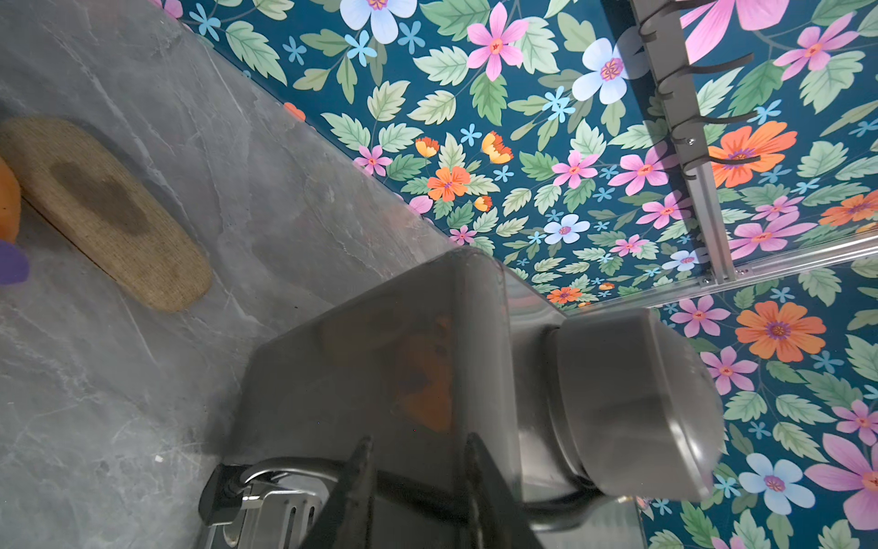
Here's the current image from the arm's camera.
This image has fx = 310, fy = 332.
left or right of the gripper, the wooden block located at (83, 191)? My answer: left.
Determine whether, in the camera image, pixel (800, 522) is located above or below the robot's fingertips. In the camera image, pixel (800, 522) is below the robot's fingertips.
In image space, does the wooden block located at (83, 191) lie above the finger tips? Yes.
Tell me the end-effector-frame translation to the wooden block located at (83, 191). You'd move 248 mm left, 39 mm up and 164 mm forward.
